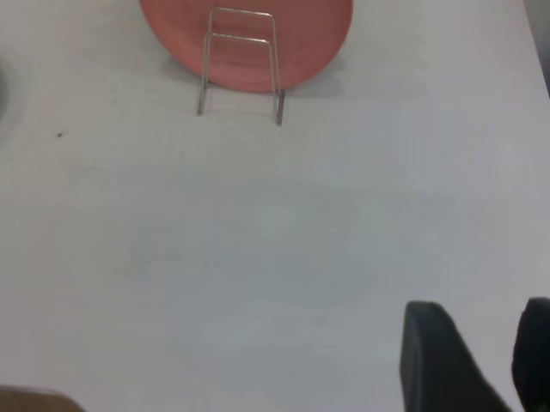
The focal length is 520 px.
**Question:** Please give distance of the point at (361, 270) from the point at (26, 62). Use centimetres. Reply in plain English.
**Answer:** Taking depth into account, the point at (361, 270) and the point at (26, 62) are 42.2cm apart.

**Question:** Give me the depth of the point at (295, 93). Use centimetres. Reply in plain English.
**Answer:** From the viewpoint of this photo, the point at (295, 93) is 56.9cm away.

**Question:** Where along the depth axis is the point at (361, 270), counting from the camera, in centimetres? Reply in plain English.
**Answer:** The point at (361, 270) sits 46.4cm from the camera.

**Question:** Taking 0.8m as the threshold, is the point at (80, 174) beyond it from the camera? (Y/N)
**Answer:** N

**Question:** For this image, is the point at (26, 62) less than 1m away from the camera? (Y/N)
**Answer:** Y

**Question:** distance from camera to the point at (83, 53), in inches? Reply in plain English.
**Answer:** From the viewpoint of this photo, the point at (83, 53) is 23.0in away.

